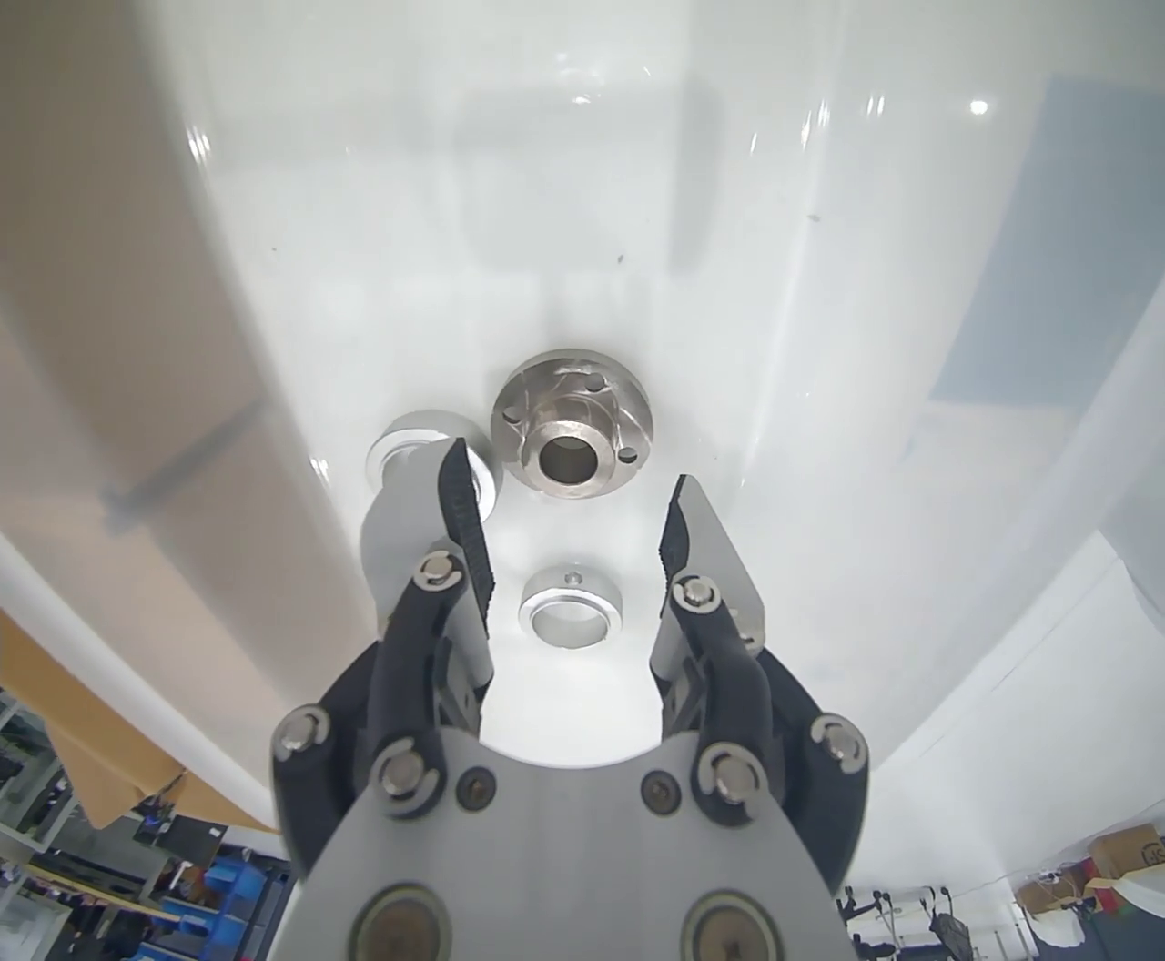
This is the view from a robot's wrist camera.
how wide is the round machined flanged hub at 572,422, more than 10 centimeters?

no

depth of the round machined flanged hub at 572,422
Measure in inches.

roughly 5.1 inches

